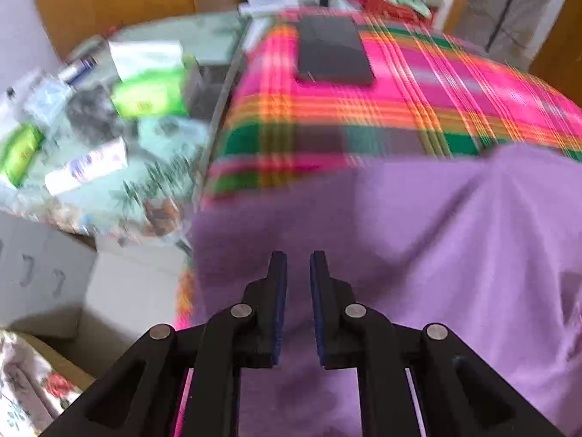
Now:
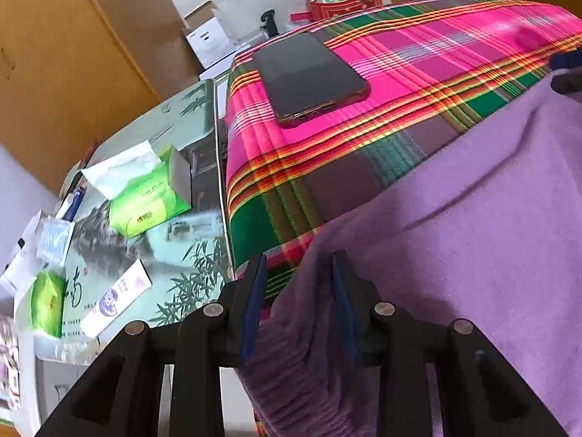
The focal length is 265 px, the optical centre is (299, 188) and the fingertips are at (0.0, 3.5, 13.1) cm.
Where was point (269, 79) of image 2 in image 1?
[304, 39]
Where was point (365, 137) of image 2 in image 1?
[353, 120]
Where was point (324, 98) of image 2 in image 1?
[337, 74]
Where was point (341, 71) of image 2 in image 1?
[360, 60]
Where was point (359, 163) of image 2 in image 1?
[339, 134]
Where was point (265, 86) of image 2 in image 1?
[298, 43]
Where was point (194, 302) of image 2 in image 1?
[159, 192]
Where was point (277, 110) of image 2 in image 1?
[298, 67]
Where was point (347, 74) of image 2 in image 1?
[363, 65]
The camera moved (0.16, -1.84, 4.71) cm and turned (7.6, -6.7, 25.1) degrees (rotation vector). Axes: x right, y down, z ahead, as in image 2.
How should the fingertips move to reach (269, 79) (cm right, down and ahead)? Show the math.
In image 1: (304, 39)
Lens distortion: too large to triangulate
Depth ≈ 23.0 cm
Right of the camera ≈ -2.7 cm
Down from the camera ≈ -10.2 cm
From the fingertips = (right, down, depth) - fingertips = (-2.7, -10.2, 23.0) - (0.0, 3.5, 13.1) = (-2.7, -13.7, 9.9) cm
Between the fingers? no
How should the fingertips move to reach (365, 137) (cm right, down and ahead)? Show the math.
In image 1: (353, 120)
Lens distortion: too large to triangulate
Depth ≈ 16.8 cm
Right of the camera ≈ 4.4 cm
Down from the camera ≈ -3.3 cm
From the fingertips = (right, down, depth) - fingertips = (4.4, -3.3, 16.8) - (0.0, 3.5, 13.1) = (4.4, -6.8, 3.7) cm
Between the fingers? no
